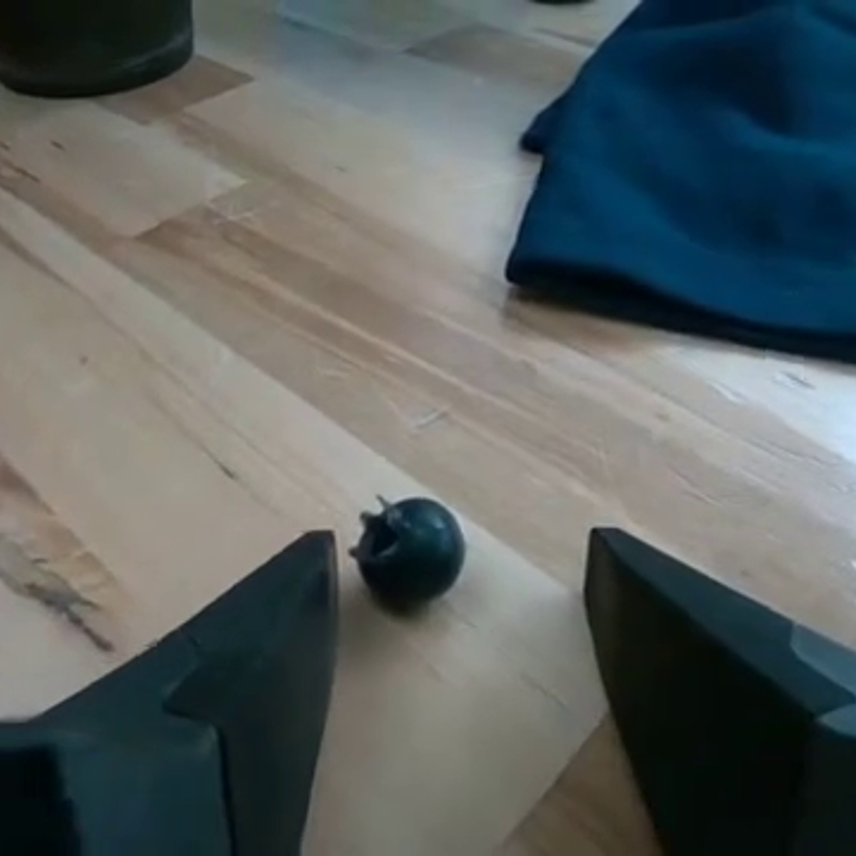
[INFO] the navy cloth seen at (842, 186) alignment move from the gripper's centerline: 9.0 cm right, 4.6 cm up.
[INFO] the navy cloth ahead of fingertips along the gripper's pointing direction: 8.7 cm.
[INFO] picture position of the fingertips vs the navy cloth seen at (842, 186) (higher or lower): Lower.
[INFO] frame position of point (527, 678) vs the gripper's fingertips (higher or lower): Lower.
